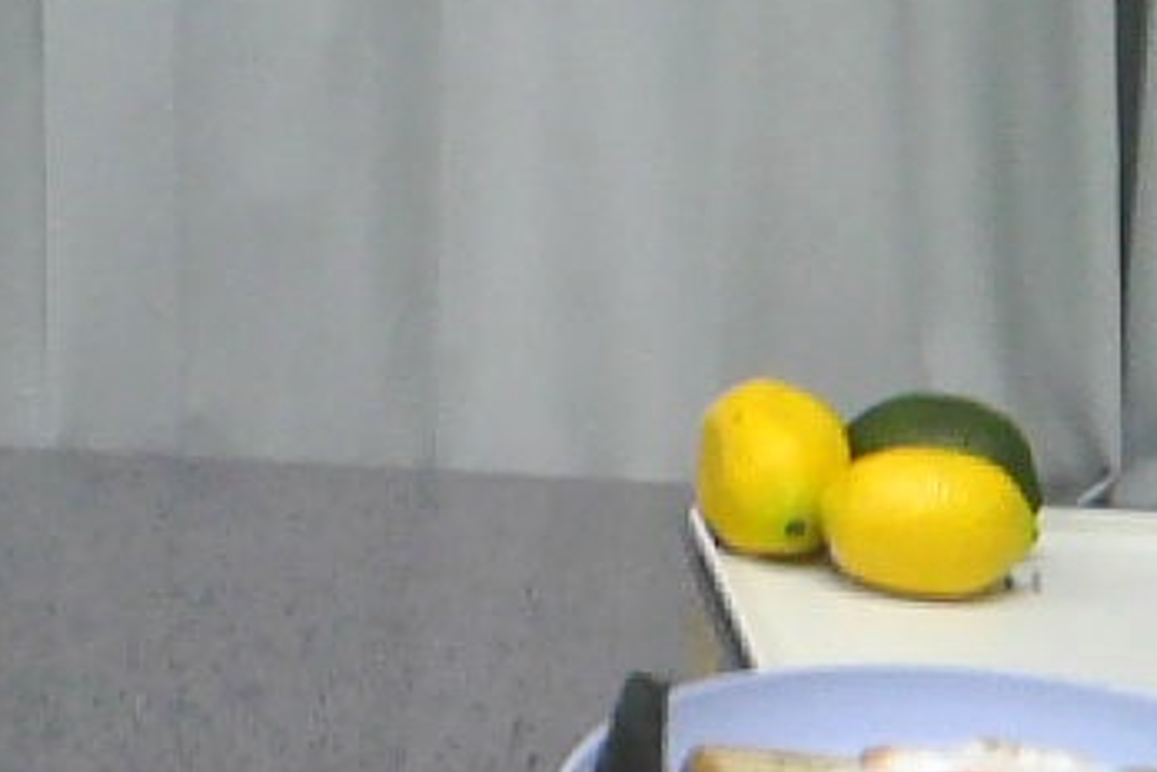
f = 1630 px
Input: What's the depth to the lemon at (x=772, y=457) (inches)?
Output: Approximately 25.6in.
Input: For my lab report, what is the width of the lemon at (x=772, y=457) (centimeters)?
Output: About 5.9cm across.
